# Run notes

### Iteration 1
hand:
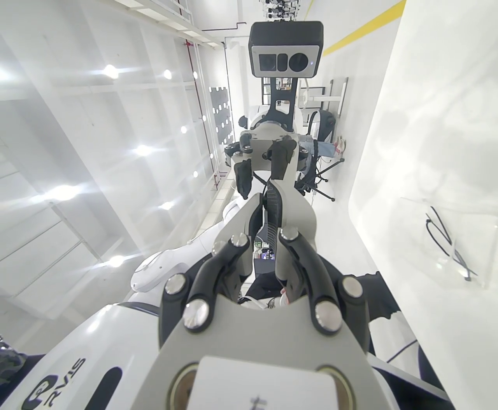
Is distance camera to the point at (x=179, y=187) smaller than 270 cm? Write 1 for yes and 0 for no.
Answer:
0
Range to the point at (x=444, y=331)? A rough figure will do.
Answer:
23 cm
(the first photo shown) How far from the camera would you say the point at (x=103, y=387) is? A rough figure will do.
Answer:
25 cm

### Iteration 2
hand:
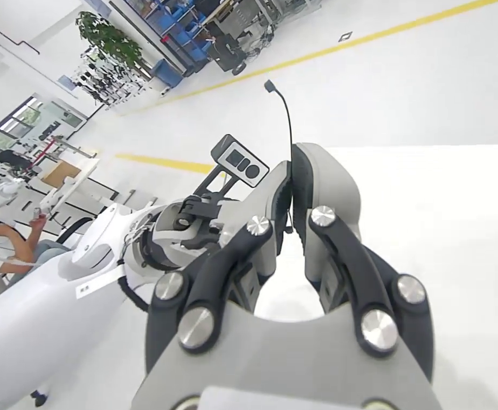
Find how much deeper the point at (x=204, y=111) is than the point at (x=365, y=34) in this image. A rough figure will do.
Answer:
151 cm
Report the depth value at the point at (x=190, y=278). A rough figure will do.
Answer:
8 cm
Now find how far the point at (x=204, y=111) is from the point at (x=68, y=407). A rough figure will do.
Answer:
291 cm

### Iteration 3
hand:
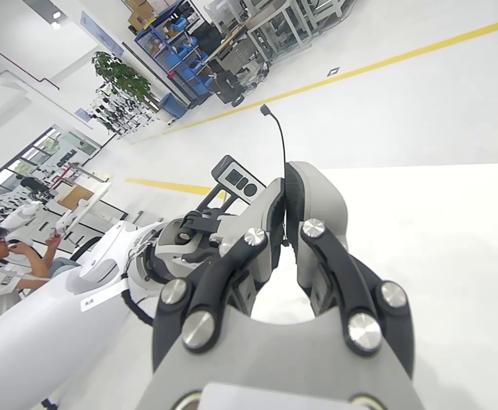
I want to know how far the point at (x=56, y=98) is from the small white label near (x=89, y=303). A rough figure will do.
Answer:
757 cm
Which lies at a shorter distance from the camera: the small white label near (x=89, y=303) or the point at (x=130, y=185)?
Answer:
the small white label near (x=89, y=303)
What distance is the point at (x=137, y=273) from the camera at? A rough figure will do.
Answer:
25 cm
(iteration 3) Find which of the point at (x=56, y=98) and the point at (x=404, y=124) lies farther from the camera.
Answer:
the point at (x=56, y=98)
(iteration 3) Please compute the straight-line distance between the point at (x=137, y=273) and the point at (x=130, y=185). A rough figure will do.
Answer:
465 cm

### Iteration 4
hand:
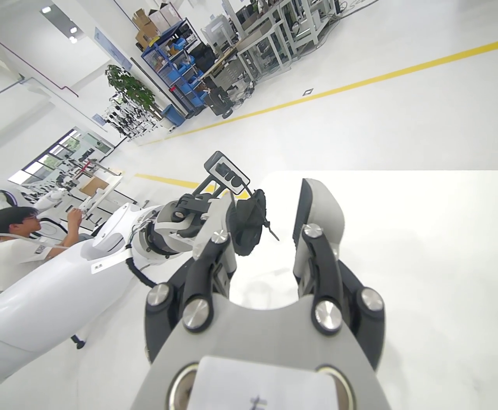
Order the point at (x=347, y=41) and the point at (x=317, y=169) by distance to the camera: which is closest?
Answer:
the point at (x=317, y=169)
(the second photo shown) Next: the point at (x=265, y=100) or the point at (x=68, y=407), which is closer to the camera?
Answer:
the point at (x=68, y=407)
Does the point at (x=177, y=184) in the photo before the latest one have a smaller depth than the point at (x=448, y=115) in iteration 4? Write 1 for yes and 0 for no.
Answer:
0
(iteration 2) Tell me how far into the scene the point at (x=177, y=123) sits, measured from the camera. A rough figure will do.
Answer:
374 cm
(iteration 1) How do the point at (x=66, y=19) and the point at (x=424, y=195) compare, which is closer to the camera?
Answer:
the point at (x=424, y=195)
